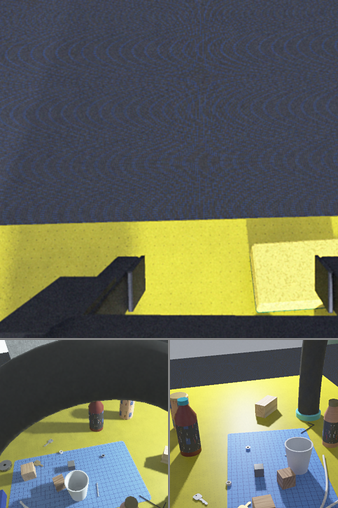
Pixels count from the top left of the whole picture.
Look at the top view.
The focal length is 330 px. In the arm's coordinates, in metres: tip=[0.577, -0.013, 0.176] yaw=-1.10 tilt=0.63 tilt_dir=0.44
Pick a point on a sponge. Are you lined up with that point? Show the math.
Sponge: pixel (288, 273)
Going straight down, the gripper lands at: (225, 331)
Error right in the picture ≈ 0.062 m
Error up in the picture ≈ 0.047 m
Picture right, in the arm's axes = (cos(yaw), sin(yaw)) = (cos(-1.10), sin(-1.10)) = (0.454, -0.891)
Picture up, in the arm's axes = (-sin(yaw), cos(yaw)) = (0.891, 0.454)
Move = error right · picture right + error up · picture up = 0.062 · (0.454, -0.891) + 0.047 · (0.891, 0.454) = (0.070, -0.034) m
New position = tip + move = (0.577, -0.013) + (0.070, -0.034) = (0.647, -0.047) m
Length of the move = √(0.070² + (-0.034)²) = 0.078 m
Lined up (within 0.02 m)? 0.078 ≥ 0.02, so no
